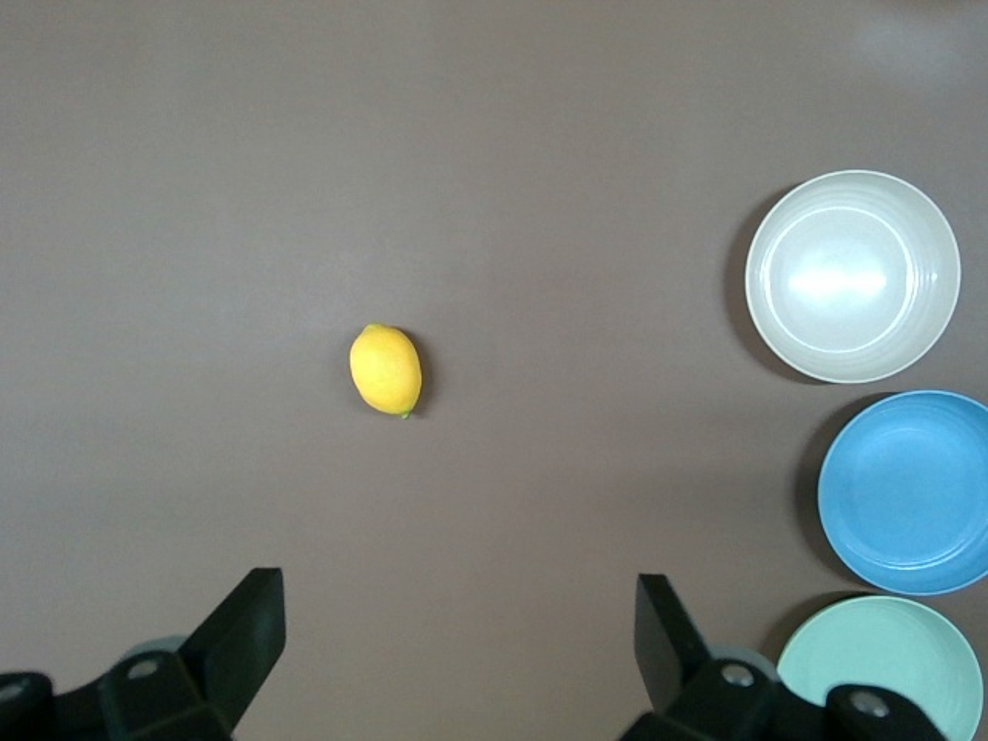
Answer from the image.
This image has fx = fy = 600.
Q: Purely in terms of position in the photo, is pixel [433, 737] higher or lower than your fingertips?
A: lower
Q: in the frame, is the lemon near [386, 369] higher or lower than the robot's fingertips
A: higher
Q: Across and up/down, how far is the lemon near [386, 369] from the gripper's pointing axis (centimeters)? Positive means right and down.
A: [-9.3, -3.5]
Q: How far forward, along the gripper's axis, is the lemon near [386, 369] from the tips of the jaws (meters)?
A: 0.386
